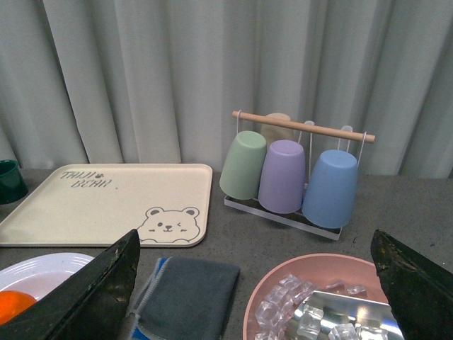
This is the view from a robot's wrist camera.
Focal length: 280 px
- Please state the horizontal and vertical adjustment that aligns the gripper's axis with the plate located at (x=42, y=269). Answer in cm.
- Left: 28 centimeters, down: 26 centimeters
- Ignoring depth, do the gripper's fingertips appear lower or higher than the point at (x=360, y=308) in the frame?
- Higher
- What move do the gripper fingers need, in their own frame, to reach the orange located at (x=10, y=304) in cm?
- Left: 26 centimeters, down: 23 centimeters, forward: 13 centimeters
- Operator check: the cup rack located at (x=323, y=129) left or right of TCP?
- Right
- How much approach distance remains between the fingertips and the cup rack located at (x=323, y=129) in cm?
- ~37 centimeters
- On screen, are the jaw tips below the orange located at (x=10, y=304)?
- No
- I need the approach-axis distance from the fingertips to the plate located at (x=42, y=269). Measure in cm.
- ~21 centimeters
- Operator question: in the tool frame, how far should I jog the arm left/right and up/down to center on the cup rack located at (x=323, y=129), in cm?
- Right: 15 centimeters, down: 10 centimeters
